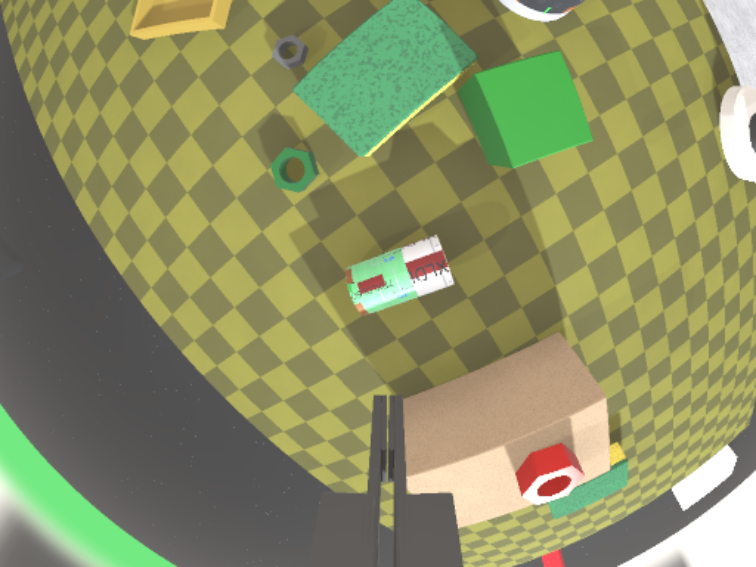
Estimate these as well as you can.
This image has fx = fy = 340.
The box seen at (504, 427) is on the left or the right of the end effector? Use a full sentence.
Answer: With the gripper as reference, the box seen at (504, 427) sits to the right.
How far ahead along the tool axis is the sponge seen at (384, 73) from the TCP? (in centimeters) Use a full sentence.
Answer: Looking down the gripper's axis, the fingertips are behind the sponge seen at (384, 73) by 9.1 centimeters.
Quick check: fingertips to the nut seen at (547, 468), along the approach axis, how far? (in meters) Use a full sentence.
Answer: The approach depth from the fingertips to the nut seen at (547, 468) is about 0.028 meters.
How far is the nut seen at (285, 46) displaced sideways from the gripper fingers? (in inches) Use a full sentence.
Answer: Lining my fingers up with the nut seen at (285, 46) takes a sideways move of 2.6 inches left.
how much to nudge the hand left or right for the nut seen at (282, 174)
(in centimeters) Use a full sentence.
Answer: The lateral move that lines the hand up with the nut seen at (282, 174) is 6.7 centimeters left.
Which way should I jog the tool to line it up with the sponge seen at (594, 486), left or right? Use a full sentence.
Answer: Compared with the jaws, the sponge seen at (594, 486) is off to the right.
